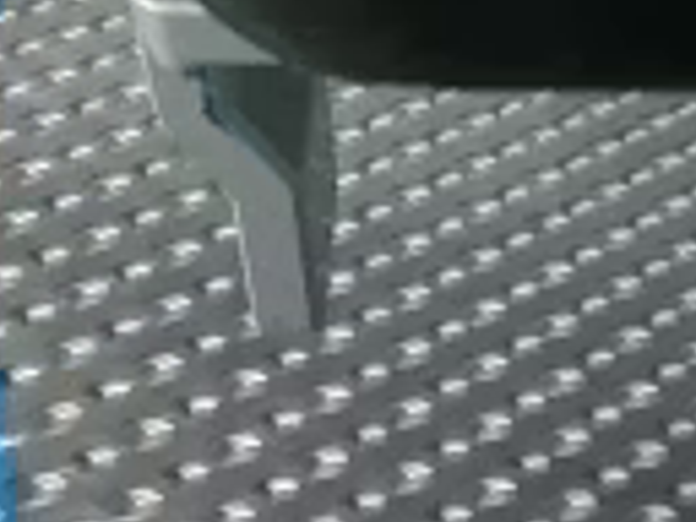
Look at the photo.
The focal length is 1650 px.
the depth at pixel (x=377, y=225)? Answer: Roughly 442 mm
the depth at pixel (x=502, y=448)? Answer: Roughly 393 mm
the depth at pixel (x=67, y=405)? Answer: Roughly 376 mm
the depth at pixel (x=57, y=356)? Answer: Roughly 389 mm
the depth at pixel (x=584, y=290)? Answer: Roughly 442 mm
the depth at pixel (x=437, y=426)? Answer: Roughly 394 mm
